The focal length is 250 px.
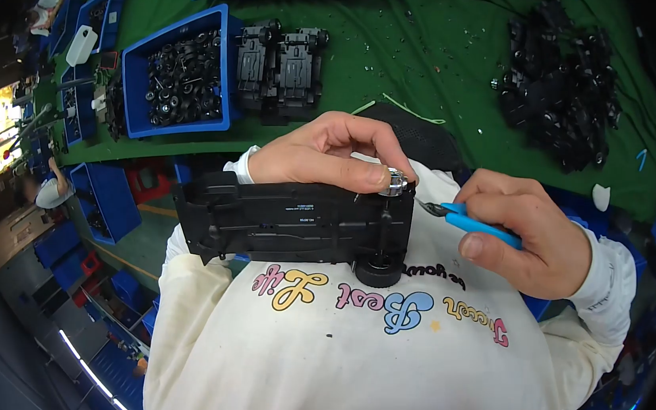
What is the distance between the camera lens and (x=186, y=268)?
244mm

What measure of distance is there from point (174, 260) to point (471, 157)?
0.64 m

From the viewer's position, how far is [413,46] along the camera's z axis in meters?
0.46

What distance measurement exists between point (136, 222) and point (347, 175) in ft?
6.42

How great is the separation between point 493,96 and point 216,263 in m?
0.67

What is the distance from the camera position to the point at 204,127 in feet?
1.81

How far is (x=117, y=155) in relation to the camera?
86.6 centimetres

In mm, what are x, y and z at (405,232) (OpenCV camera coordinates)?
(63, 22, 191)

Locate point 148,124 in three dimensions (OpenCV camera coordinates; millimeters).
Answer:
(-652, -301, 687)

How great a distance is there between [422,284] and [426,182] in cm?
18.4

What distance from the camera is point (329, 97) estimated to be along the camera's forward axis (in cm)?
55.6

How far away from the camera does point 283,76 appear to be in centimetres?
50.2

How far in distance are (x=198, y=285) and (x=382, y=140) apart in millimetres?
243

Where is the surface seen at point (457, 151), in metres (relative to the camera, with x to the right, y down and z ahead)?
(0.208, -0.085, 0.346)

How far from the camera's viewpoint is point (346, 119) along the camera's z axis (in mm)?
186

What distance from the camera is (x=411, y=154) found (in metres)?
0.35

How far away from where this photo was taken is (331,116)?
0.19m
